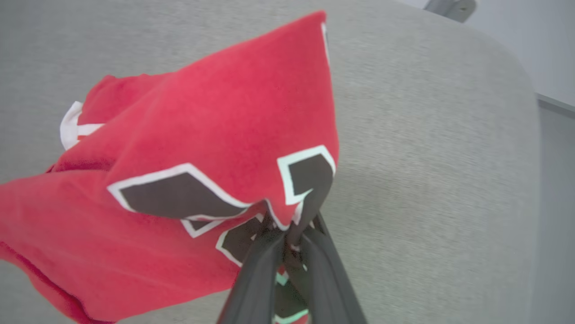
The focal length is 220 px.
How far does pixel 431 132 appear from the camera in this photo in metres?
0.228

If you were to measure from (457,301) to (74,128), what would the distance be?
0.347m

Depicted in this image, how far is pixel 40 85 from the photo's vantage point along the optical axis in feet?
0.639

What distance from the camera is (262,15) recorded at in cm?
24.1

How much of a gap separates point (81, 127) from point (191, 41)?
126 mm

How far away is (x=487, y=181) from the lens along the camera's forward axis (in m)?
0.225

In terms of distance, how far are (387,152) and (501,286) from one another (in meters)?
0.167

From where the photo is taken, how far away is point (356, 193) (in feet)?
0.662

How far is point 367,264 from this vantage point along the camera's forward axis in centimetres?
19.0

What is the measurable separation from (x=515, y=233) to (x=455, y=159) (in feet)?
0.311

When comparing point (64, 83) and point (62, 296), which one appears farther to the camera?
point (64, 83)

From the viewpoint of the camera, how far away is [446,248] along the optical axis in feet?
0.663

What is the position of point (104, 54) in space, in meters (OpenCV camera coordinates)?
(-0.177, -0.102, 0.208)

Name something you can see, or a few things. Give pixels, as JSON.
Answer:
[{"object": "garment", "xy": [202, 148]}]

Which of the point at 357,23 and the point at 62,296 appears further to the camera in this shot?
the point at 357,23

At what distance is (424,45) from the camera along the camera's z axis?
26.1 cm

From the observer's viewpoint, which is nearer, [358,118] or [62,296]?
[62,296]

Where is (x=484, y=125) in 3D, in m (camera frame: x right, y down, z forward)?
(0.219, -0.038, 0.242)
